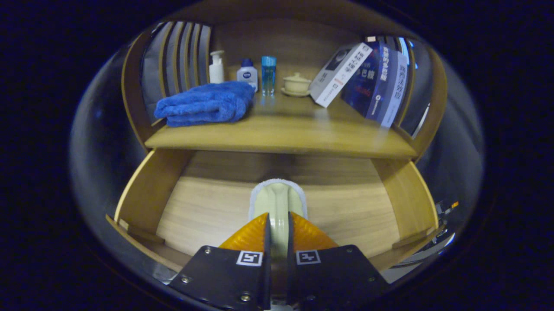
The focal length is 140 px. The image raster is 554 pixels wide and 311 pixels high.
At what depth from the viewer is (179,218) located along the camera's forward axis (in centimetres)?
19.6

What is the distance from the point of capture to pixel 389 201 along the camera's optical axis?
0.24m

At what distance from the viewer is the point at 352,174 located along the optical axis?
0.979 ft

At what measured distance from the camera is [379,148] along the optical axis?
0.19 metres

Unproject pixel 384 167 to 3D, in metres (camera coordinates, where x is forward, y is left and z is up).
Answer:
(0.275, -0.254, -0.017)

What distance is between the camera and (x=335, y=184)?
27.8 centimetres

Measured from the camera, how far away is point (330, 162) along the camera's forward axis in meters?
0.32

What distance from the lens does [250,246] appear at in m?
0.08

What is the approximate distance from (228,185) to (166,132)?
17.0cm

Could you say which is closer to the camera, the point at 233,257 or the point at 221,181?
the point at 233,257

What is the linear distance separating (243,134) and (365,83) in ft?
1.06

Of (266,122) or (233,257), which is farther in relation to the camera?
(266,122)

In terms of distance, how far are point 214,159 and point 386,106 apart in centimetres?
42.8

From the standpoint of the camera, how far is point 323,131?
0.687 ft

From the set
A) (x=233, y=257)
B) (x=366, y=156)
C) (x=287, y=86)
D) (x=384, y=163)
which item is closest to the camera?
(x=233, y=257)

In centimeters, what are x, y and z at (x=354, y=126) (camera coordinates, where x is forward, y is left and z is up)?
(23.7, -14.3, 7.6)

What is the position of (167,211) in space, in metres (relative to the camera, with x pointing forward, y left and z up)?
(0.200, 0.226, -0.116)

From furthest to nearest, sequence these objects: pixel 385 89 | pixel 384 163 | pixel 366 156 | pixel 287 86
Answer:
pixel 287 86, pixel 384 163, pixel 385 89, pixel 366 156

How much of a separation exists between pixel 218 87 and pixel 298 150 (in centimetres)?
22.1

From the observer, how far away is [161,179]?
0.663ft

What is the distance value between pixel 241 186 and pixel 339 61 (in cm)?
40.7

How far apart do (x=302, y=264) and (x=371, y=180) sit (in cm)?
31.2
